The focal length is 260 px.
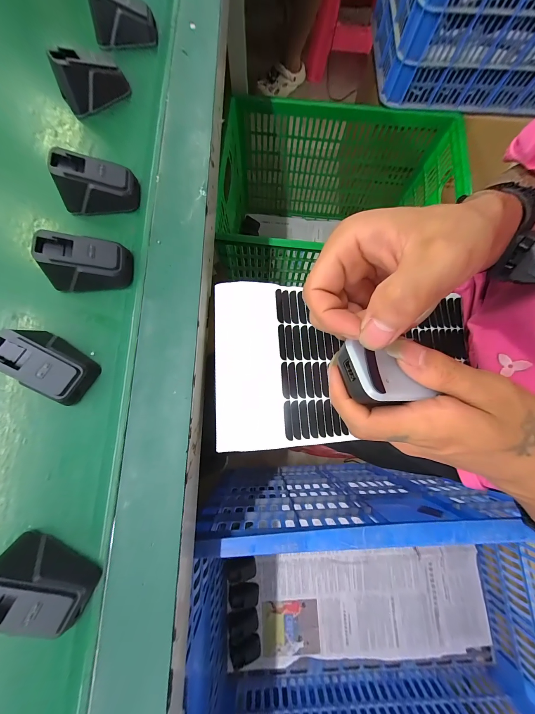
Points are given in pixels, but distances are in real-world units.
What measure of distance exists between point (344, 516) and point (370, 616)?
0.458m

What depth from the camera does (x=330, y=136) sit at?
0.785m

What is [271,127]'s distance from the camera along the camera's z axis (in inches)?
30.78

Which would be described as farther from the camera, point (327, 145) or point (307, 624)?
point (327, 145)

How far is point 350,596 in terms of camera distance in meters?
0.604

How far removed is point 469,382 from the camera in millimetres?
145

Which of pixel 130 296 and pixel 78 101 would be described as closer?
pixel 130 296

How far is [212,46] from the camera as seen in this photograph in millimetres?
318

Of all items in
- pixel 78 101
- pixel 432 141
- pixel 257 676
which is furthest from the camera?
pixel 432 141

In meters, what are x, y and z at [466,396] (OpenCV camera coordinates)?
(0.113, 0.023, 0.147)

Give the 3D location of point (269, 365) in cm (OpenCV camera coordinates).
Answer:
(0.2, 0.8, 26.1)

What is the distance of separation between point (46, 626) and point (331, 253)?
0.984 feet

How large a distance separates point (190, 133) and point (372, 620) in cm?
96.8

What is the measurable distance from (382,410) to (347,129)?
94.6cm

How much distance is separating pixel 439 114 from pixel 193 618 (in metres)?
1.235

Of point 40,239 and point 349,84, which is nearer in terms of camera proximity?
point 40,239

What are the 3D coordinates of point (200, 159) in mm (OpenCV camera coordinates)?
(-72, -209, 274)

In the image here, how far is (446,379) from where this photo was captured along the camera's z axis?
0.147 meters

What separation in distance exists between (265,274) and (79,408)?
68.1 cm

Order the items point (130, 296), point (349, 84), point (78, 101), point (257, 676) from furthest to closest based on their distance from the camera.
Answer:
point (349, 84), point (257, 676), point (78, 101), point (130, 296)

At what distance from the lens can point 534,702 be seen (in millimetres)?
512

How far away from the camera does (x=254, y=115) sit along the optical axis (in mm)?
748

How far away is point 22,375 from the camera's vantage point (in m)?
0.198
